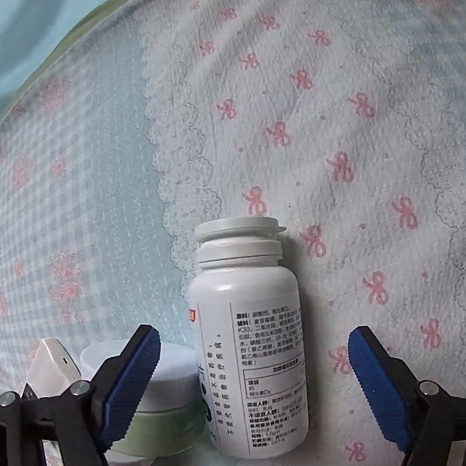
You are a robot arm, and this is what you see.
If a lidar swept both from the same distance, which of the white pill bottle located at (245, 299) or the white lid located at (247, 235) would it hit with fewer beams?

the white lid

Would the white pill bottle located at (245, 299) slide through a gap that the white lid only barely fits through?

no

